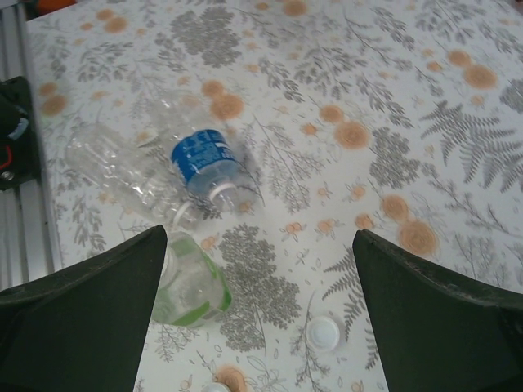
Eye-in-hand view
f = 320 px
Is the gripper pointing at the green-tinted bottle near (191, 291) tightly enough, meaning within 4.7 cm? True or false?
Answer:
false
Say whether the arm needs to shift left or right to align with the blue-label bottle near (203, 158).
Answer:
left
I need the approach-axis distance from the fingertips to the green-tinted bottle near (191, 291).
Answer:
approx. 1.5 cm
The rail near (28, 212) is on the left or the right of the end effector?
Answer:
left
i need the depth for the rail near (28, 212)
Answer:
approx. 40.6 cm
